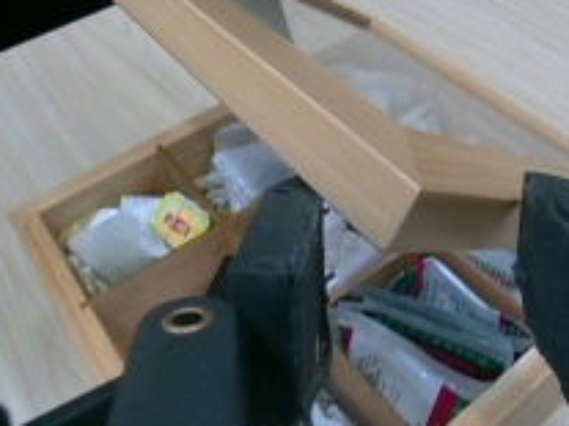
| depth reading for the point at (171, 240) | 12.1 in |
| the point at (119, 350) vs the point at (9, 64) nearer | the point at (119, 350) |
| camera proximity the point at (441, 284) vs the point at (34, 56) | the point at (441, 284) |
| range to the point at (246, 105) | 4.6 in |
